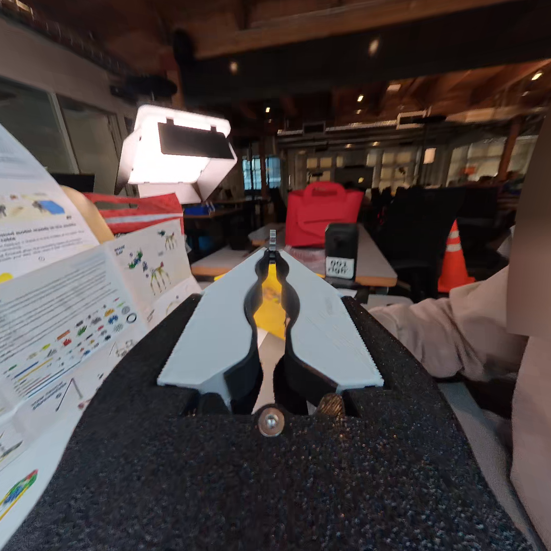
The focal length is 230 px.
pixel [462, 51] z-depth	111.8 inches
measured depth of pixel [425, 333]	16.4 inches
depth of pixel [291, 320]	4.2 inches
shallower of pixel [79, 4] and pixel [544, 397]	Pixel [544, 397]
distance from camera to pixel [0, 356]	9.8 inches
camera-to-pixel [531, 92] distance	176.3 inches
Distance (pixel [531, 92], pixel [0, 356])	301.2 inches
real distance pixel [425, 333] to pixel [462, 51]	167.6 inches
